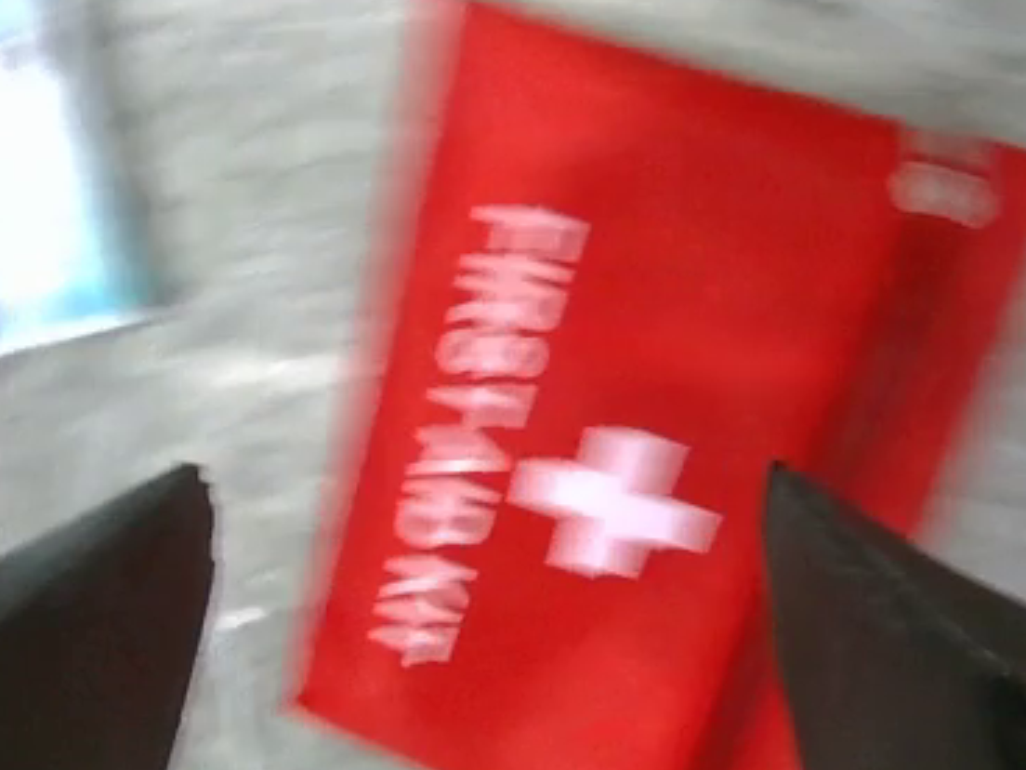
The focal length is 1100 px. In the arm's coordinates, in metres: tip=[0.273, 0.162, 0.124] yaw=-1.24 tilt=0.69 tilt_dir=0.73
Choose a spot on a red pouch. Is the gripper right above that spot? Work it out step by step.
Red pouch: at (676, 277)
Spot straight below the gripper: (635, 343)
Gap right in the image ~ 0.008 m
Gap up in the image ~ 0.014 m
Image right, in the arm's axes = (cos(yaw), sin(yaw)) = (cos(-1.24), sin(-1.24)) = (0.325, -0.946)
Image up, in the arm's axes = (-sin(yaw), cos(yaw)) = (0.946, 0.325)
Move = gap right * image right + gap up * image up = 0.008 * (0.325, -0.946) + 0.014 * (0.946, 0.325) = (0.016, -0.003) m
Target = tip + move = (0.273, 0.162) + (0.016, -0.003) = (0.289, 0.159) m
Length of the move = sqrt(0.016**2 + (-0.003)**2) = 0.016 m
Lined up (within 0.02 m)? 0.016 < 0.02, so yes
